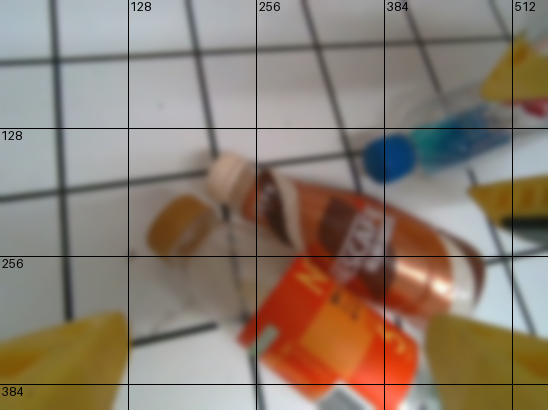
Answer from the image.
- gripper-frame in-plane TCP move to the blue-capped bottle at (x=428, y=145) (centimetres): 10.1 to the right, then 0.9 up
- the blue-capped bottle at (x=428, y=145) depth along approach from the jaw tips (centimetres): 15.1
